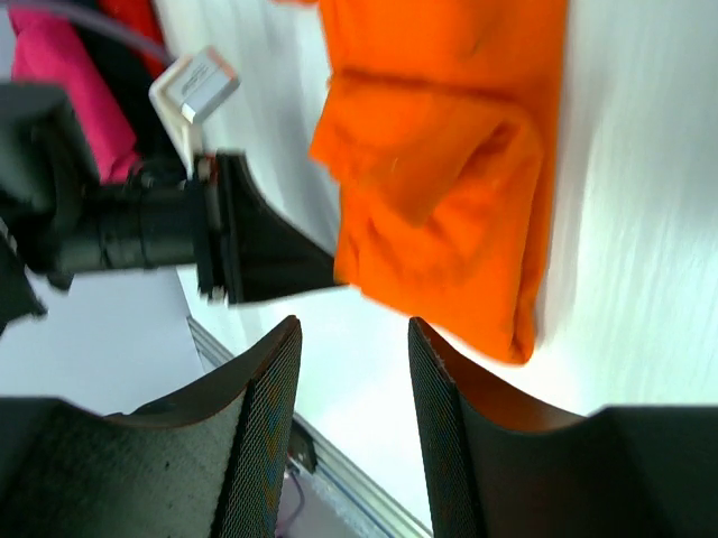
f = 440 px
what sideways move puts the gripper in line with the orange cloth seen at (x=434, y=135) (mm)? Right by 35 mm
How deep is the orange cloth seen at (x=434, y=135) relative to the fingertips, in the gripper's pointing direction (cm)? 9 cm
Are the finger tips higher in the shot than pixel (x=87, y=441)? Yes
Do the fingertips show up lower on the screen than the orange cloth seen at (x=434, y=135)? Yes
